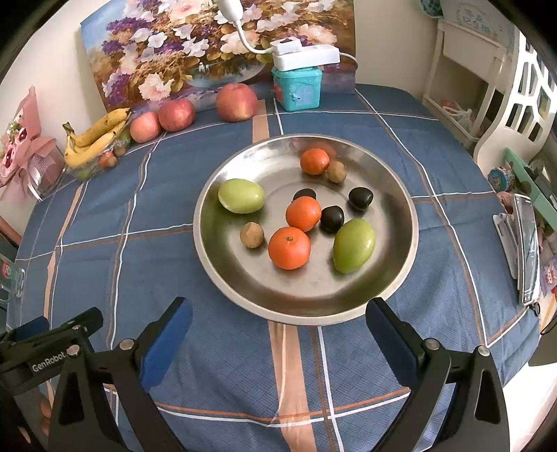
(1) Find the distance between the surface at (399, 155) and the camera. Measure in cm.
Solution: 27.2
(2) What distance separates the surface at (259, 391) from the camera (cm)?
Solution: 15.1
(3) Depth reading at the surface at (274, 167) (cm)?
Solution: 27.0
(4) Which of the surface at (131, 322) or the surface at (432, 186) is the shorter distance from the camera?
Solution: surface at (131, 322)
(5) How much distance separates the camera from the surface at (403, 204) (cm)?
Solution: 20.2
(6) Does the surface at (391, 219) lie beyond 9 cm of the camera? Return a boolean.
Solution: True
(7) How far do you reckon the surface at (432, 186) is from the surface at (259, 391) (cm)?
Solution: 32.9
